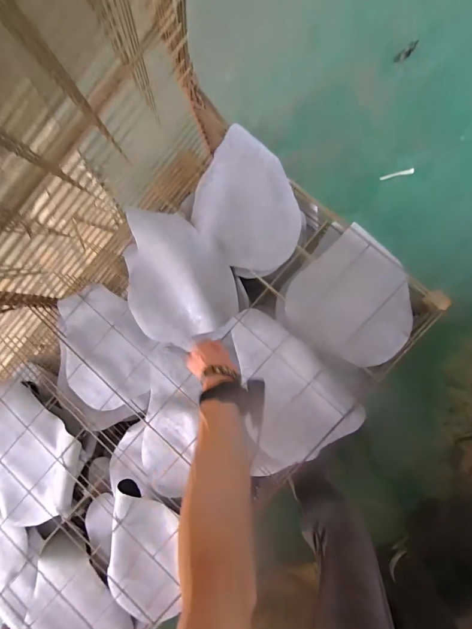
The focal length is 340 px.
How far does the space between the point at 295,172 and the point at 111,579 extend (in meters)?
1.371

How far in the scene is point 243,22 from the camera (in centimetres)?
125.6

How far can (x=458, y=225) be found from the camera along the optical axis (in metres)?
1.114

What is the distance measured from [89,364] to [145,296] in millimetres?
204

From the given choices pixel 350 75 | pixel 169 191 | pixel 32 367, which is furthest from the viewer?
pixel 350 75

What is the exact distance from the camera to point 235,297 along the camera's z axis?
2.443ft

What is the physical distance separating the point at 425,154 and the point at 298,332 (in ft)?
2.781

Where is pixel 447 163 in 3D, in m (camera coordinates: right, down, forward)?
(0.678, -0.485, 1.092)

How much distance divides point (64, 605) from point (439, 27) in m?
2.086

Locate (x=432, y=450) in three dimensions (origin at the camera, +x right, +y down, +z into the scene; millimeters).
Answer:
(650, 450, 1125)

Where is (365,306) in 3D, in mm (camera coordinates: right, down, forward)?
(261, -16, 689)

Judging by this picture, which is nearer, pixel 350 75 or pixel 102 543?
pixel 102 543

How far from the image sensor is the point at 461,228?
110.8cm

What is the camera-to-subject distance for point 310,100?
1287mm

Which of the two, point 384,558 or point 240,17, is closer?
point 384,558

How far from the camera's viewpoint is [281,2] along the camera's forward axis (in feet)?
4.122

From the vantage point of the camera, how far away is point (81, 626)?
0.748 m

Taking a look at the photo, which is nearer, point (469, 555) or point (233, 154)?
point (233, 154)

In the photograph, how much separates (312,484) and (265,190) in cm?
72.3

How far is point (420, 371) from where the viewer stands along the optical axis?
111.8cm

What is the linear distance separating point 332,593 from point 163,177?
0.893m

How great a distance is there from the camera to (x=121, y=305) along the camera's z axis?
0.786m

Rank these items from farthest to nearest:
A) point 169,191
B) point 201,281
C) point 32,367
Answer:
1. point 32,367
2. point 169,191
3. point 201,281
